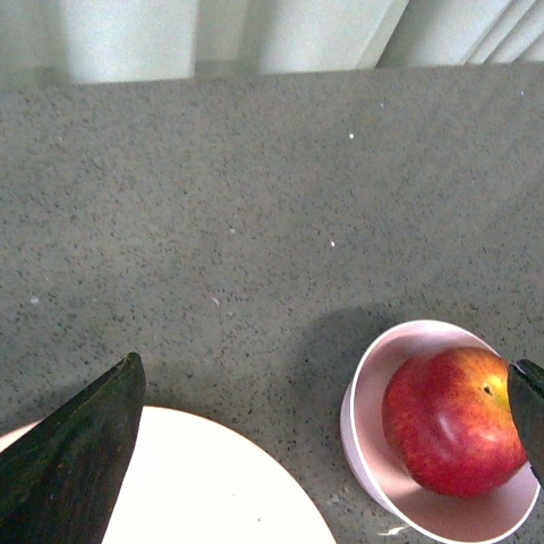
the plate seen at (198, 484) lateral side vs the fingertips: left
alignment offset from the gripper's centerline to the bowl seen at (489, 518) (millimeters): 99 right and 155 down
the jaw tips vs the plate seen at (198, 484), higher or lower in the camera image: higher
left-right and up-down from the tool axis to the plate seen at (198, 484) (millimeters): 51 left and 141 down
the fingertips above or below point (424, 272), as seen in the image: below
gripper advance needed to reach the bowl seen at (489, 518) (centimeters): 6
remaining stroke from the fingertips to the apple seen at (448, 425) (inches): 3
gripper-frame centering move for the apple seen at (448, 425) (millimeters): 76 right and 108 down
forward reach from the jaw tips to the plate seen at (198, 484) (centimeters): 7
